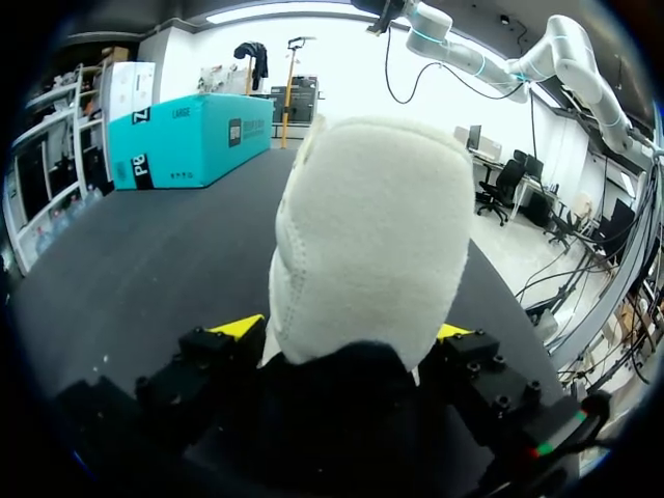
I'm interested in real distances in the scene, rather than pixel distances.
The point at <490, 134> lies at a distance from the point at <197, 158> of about 402.1 cm.
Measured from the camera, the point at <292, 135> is 275.5 cm away.
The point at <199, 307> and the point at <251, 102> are 46.8 cm apart.
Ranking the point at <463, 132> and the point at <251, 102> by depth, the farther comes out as the point at <463, 132>.
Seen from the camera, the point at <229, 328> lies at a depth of 8.2 cm.
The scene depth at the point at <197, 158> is 27.3 cm.
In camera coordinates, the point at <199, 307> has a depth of 12.7 cm.
